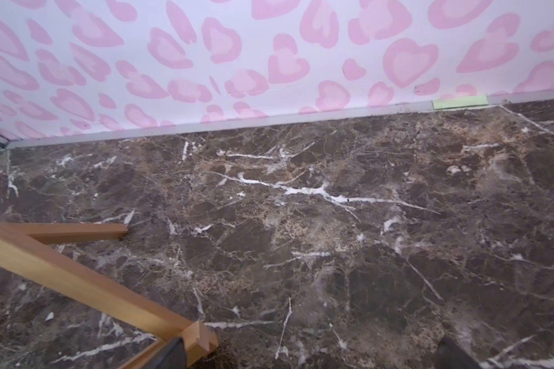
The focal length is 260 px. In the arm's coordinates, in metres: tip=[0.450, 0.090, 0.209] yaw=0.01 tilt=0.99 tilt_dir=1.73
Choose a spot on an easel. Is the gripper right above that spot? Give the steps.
Easel: pixel (11, 246)
Going straight down, the gripper lands at: (352, 328)
Offset right in the picture ~ -0.214 m
Offset up in the picture ~ 0.042 m
Picture right, in the arm's axes = (cos(yaw), sin(yaw)) = (cos(0.01), sin(0.01)) = (1.000, 0.010)
Picture up, in the arm's axes = (-sin(yaw), cos(yaw)) = (-0.010, 1.000)
Move = offset right * picture right + offset up * picture up = -0.214 * (1.000, 0.010) + 0.042 * (-0.010, 1.000) = (-0.214, 0.040) m
Goal = tip + move = (0.450, 0.090) + (-0.214, 0.040) = (0.236, 0.130) m
Distance to move = sqrt((-0.214)**2 + 0.040**2) = 0.218 m
Lined up (within 0.02 m)? 0.218 >= 0.02, so no
